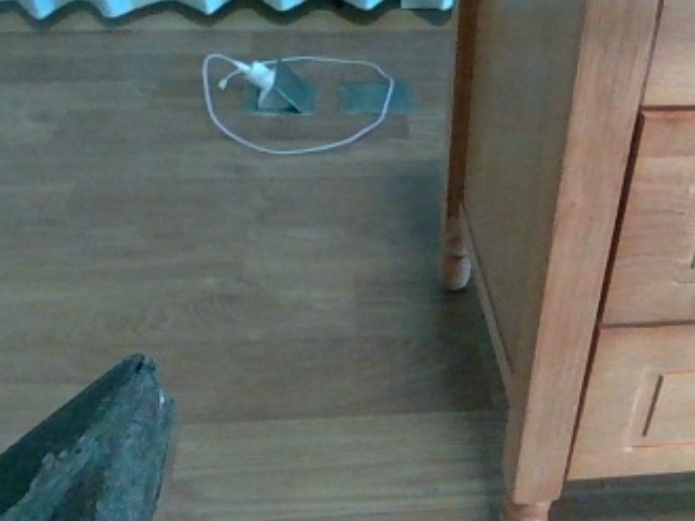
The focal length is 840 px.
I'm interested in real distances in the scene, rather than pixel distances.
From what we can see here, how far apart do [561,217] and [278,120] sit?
2.950ft

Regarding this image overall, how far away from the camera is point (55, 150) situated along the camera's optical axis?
1.248 metres

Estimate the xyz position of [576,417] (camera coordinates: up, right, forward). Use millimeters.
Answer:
(-106, 155, 561)

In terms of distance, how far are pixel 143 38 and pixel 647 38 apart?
1.343 metres

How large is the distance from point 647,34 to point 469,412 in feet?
1.607

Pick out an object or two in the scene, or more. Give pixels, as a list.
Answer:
- thin white cord (278,152)

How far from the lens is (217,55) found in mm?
1514

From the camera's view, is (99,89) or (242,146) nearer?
(242,146)

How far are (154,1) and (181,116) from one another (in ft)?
1.258

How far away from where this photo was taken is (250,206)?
1.109m

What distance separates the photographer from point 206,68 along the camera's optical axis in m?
1.475

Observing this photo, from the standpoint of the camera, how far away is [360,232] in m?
1.057

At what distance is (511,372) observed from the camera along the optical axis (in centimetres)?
62.5

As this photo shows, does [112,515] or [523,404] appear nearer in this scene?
[112,515]

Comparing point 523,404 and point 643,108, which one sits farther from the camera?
point 523,404

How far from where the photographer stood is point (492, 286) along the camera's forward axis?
704 mm

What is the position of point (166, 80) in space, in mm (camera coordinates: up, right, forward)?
(304, -303, 1432)

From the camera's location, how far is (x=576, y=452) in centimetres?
58.4
